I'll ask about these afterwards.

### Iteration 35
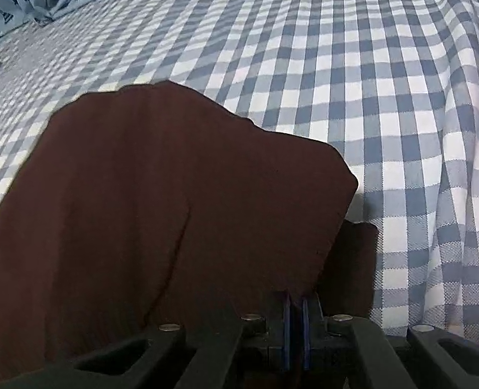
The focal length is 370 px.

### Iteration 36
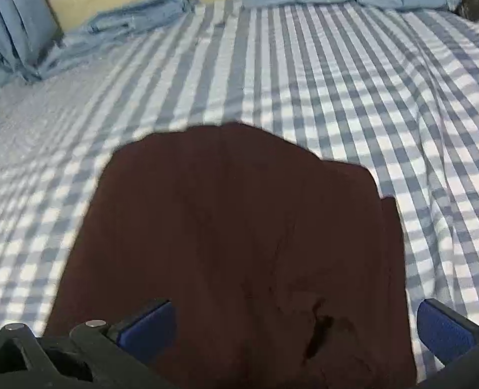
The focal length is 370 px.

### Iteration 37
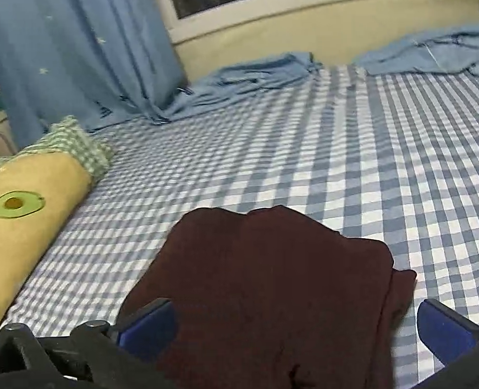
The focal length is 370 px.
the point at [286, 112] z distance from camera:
99 cm
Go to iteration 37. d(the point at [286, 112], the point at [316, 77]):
27 cm
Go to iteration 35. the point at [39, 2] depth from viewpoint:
93 cm
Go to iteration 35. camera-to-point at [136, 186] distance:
23 cm
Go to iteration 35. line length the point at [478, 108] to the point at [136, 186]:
26 cm
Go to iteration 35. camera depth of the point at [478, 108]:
24 cm
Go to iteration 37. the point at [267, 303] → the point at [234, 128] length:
69 cm
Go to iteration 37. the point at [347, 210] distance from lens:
56 cm
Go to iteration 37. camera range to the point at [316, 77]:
117 cm
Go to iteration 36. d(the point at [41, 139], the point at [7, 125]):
28 cm
